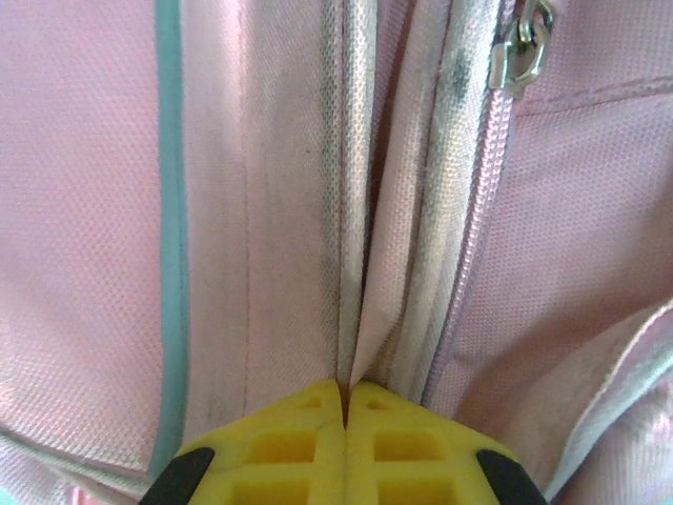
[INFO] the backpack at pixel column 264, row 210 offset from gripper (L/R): 17 millimeters left
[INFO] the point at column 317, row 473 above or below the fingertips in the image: below
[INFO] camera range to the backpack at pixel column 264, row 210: 94 millimeters
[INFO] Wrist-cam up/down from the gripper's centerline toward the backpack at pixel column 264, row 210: up
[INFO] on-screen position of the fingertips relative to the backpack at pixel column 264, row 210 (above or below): below
